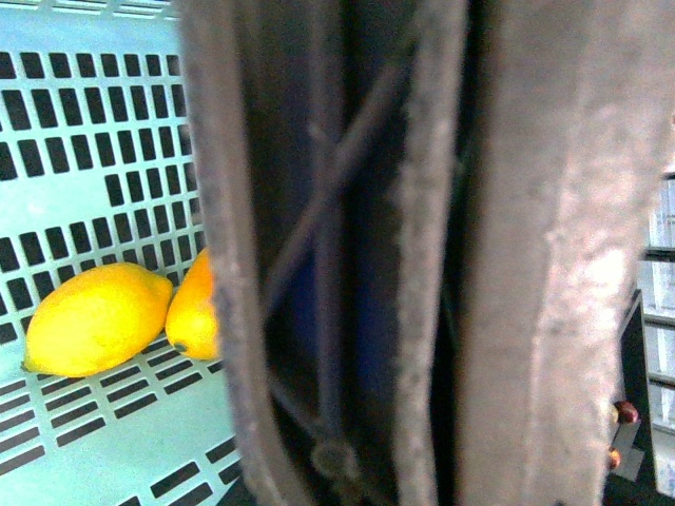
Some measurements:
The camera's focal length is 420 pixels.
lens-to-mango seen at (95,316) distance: 0.244 metres
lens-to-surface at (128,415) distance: 0.231 metres
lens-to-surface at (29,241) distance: 0.252 metres
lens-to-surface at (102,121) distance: 0.263 metres
